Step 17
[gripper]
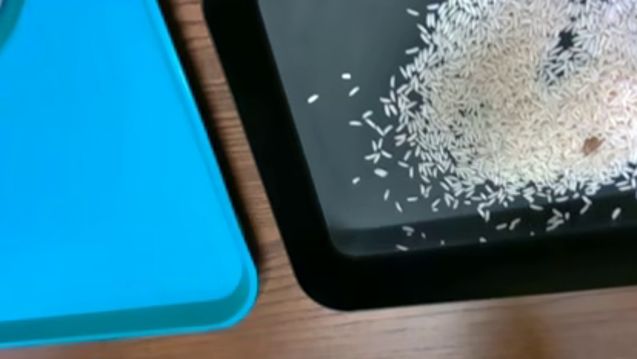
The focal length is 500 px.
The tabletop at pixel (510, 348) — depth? 30.3 centimeters
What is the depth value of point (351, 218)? 29.3 centimeters
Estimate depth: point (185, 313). 34.8 centimeters
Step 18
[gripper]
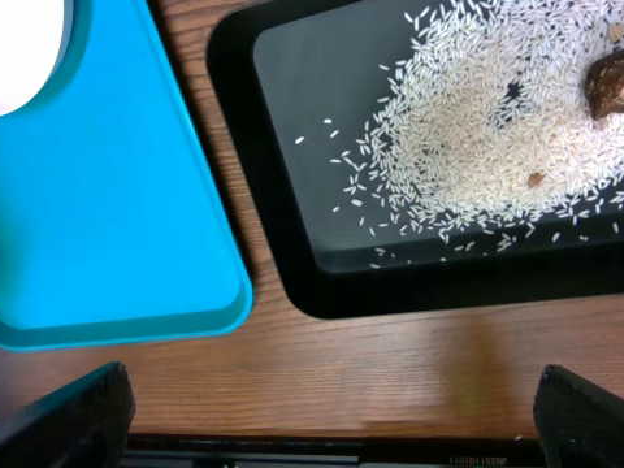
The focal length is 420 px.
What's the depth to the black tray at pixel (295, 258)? 29.2 centimeters
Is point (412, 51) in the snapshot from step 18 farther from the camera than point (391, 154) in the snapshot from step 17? no
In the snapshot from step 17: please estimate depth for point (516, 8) 22.5 centimeters
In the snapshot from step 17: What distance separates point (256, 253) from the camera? 32.1 centimeters
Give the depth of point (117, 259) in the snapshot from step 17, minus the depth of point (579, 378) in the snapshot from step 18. 27.1 centimeters
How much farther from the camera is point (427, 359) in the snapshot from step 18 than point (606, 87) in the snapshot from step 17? 9.5 centimeters
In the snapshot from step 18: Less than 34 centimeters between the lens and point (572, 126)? yes
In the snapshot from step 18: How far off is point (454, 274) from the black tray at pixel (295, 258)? 10.7 centimeters
